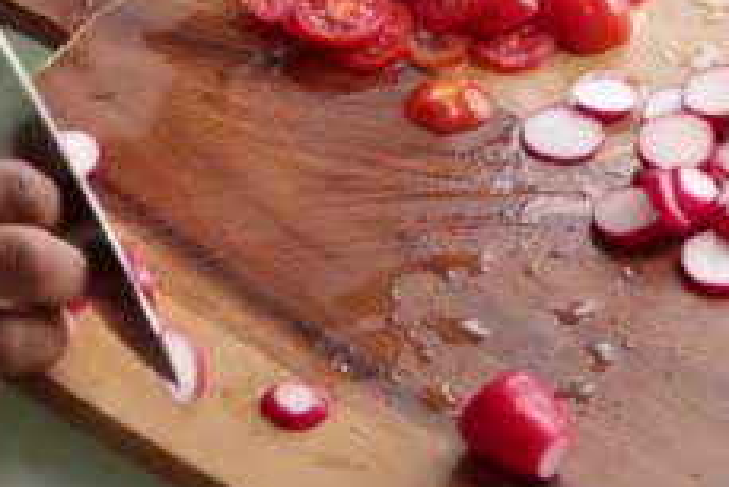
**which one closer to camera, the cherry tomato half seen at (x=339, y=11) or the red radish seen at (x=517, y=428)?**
The red radish

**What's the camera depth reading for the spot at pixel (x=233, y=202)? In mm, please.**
907 mm

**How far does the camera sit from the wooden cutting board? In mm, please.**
869 mm

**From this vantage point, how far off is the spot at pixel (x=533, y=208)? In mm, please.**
899 mm

